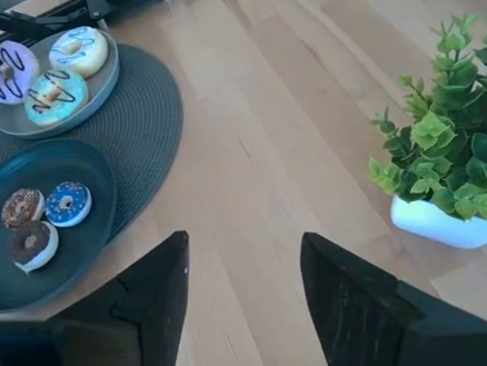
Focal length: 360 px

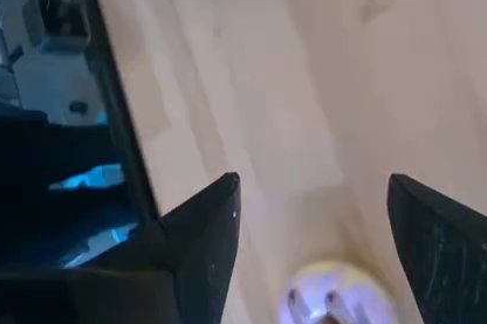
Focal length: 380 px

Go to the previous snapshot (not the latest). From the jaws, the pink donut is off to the left as seen in the photo.
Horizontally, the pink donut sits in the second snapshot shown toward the right.
